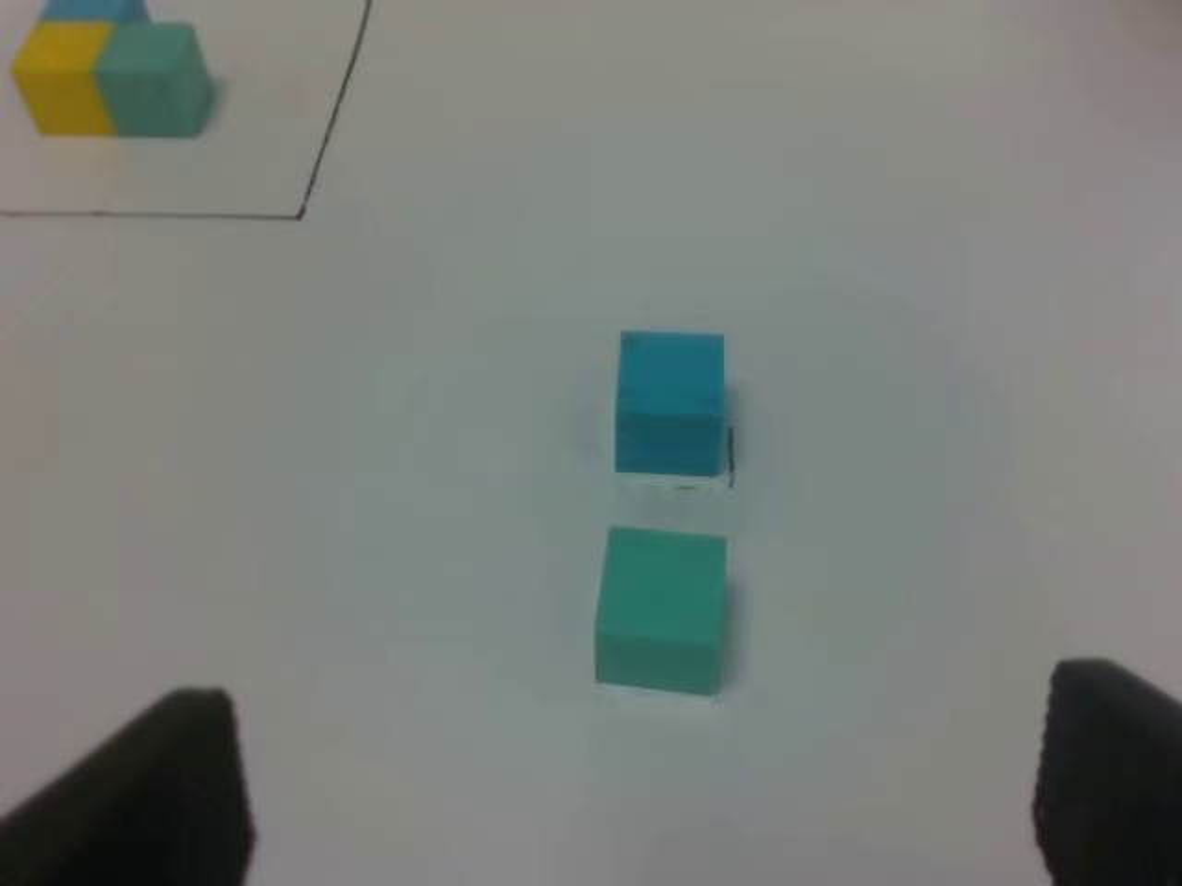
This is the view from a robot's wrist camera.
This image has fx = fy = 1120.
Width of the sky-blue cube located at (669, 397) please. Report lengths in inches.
Maybe 1.6 inches.
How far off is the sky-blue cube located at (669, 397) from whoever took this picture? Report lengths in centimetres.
It's about 41.6 centimetres away.
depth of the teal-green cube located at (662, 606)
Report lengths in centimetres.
36.7 centimetres, roughly.
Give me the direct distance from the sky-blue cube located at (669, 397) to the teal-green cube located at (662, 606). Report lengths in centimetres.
That's roughly 8.6 centimetres.
